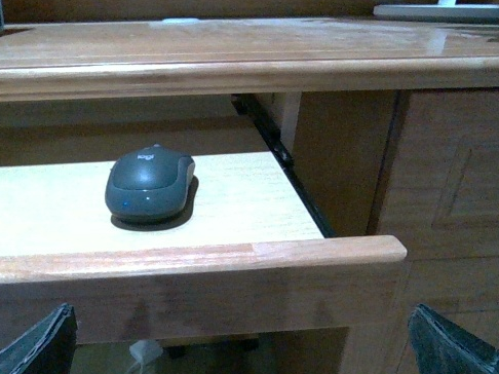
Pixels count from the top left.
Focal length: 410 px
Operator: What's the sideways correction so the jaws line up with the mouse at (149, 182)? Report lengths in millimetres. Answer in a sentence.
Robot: Compared with the fingertips, the mouse at (149, 182) sits off to the side by 45 mm left.
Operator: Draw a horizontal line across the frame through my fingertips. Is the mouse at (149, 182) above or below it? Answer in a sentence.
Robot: In the frame, the mouse at (149, 182) is above the fingertips.
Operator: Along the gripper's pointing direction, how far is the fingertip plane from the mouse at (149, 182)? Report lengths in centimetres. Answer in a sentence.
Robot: Looking down the gripper's axis, the fingertips are behind the mouse at (149, 182) by 16.8 cm.
